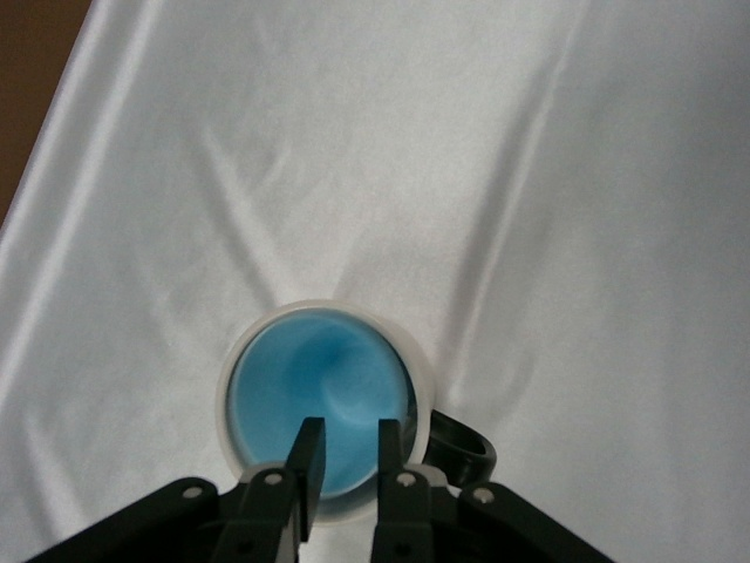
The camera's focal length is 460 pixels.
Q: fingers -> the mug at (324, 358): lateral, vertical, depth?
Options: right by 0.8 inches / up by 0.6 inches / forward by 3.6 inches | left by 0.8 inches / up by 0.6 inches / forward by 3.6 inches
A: left by 0.8 inches / up by 0.6 inches / forward by 3.6 inches
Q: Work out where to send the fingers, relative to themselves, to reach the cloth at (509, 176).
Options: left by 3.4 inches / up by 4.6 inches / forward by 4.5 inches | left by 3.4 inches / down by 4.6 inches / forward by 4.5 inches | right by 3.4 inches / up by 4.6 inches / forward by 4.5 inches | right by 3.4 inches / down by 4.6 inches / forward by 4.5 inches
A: right by 3.4 inches / up by 4.6 inches / forward by 4.5 inches
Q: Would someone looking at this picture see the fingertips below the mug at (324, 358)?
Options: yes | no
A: yes
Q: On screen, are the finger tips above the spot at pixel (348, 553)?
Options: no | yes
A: yes
